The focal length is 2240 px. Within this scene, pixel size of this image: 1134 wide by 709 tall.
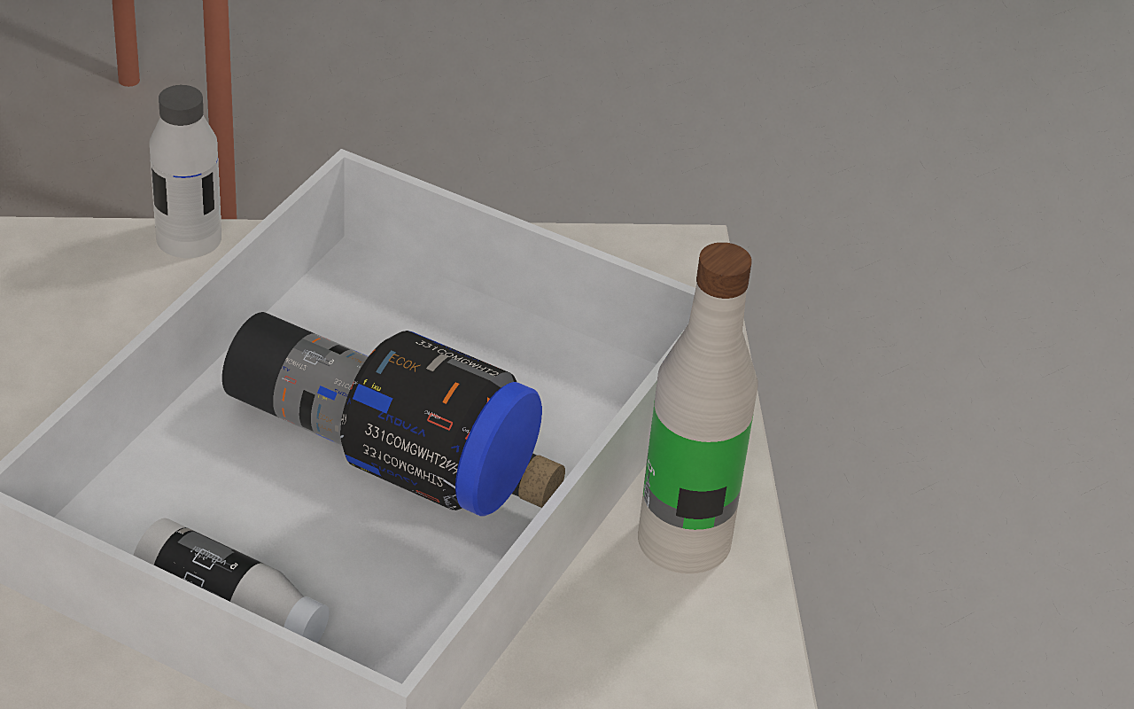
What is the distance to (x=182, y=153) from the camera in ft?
5.061

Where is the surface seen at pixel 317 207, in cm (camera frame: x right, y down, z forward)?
(-17.5, -10.3, 157.1)

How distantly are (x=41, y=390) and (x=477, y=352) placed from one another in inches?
11.59

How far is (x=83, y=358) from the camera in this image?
151.6 cm

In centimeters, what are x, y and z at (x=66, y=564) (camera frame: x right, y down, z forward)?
(-29.3, 12.3, 131.1)

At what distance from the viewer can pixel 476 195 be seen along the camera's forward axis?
9.309 feet

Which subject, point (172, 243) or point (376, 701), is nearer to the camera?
point (376, 701)

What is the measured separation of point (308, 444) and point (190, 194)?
0.718 feet

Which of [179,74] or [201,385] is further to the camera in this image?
[179,74]

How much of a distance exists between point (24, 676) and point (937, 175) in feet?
6.111

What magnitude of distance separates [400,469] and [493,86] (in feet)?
5.723

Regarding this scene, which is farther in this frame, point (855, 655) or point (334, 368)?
point (855, 655)

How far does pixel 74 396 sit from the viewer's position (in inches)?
54.30

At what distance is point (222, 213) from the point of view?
2670 mm

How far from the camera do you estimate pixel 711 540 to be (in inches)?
54.67

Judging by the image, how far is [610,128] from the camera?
9.722 ft

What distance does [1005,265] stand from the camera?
9.195 ft

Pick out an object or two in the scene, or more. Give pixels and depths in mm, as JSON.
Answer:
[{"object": "bottle", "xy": [232, 577], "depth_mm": 1317}]
